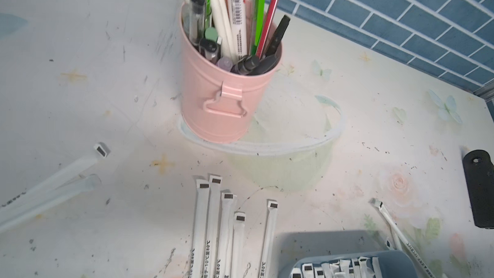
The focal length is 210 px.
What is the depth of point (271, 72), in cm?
18.5
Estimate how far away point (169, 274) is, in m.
0.208
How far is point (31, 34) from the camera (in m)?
0.235
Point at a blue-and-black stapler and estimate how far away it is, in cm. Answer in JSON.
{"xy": [482, 190], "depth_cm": 42.6}
